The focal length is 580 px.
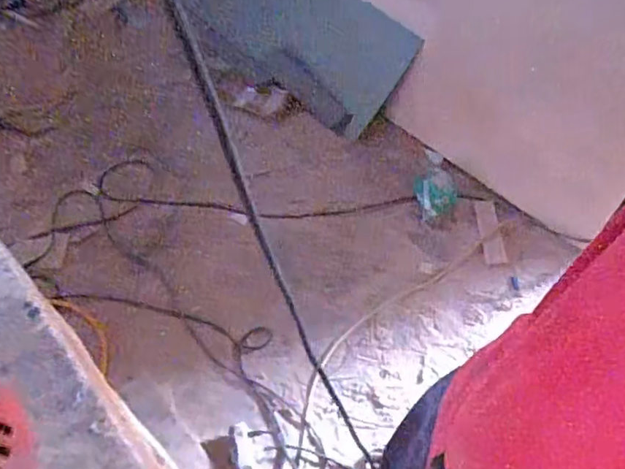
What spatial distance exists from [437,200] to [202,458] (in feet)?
2.79

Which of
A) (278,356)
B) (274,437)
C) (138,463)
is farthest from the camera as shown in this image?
(278,356)

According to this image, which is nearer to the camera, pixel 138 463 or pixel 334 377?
pixel 138 463

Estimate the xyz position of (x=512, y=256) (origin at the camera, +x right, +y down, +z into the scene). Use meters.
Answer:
(0.529, 0.059, 1.524)

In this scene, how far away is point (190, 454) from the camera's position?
1.28m

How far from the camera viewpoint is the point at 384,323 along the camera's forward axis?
1.45 metres

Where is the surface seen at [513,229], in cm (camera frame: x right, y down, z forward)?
(53.2, -1.2, 152.2)

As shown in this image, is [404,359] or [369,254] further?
[369,254]

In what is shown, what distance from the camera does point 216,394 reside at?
1378mm

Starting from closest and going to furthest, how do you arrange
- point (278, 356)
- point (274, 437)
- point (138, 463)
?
point (138, 463), point (274, 437), point (278, 356)

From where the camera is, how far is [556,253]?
1516mm

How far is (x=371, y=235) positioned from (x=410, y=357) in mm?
341

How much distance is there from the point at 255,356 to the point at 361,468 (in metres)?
0.37

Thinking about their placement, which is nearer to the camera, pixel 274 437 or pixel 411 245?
pixel 274 437

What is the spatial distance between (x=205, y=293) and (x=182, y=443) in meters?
0.38

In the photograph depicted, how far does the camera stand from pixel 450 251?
1.55 meters

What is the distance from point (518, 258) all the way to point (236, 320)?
0.76 metres

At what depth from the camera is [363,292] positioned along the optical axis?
1575mm

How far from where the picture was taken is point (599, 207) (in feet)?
4.79

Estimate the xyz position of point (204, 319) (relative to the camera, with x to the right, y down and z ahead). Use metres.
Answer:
(-0.273, 0.216, 1.493)

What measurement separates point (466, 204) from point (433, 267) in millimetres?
190

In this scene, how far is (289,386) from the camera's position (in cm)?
141.0

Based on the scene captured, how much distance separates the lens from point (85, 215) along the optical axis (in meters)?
1.57
